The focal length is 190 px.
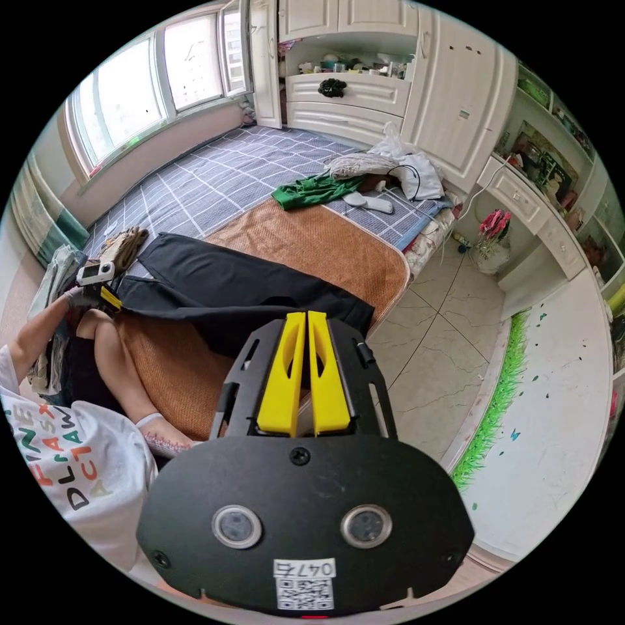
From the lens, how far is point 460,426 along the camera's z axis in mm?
1147

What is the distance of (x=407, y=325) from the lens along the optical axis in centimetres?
147.9

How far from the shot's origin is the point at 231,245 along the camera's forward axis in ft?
2.645

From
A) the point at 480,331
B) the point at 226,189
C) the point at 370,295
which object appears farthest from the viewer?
the point at 480,331

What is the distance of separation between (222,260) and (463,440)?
2.051 metres

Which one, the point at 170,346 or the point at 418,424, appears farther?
the point at 418,424

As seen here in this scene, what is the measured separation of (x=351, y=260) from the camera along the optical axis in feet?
2.544

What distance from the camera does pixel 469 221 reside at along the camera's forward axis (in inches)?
62.27

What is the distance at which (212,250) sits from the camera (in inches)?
30.21

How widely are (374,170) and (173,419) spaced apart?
164.5 centimetres

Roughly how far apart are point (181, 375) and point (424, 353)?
162.6cm

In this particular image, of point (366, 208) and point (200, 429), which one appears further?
point (366, 208)

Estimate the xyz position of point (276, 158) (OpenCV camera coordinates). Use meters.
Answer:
(-0.340, -1.409, 1.230)

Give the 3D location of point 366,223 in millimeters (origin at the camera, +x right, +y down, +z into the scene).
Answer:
(266, -512, 881)

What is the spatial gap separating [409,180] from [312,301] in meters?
1.112

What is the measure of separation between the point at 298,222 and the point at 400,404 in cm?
139.2

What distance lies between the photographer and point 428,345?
1.417 meters

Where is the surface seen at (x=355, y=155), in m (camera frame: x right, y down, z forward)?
(0.279, -1.168, 0.986)

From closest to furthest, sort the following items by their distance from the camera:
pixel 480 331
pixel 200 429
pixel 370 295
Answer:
pixel 200 429 → pixel 370 295 → pixel 480 331

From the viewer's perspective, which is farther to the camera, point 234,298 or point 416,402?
point 416,402

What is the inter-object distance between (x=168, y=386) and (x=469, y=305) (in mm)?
2450

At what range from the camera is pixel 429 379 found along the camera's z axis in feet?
4.306

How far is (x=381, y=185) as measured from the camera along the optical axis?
987 millimetres
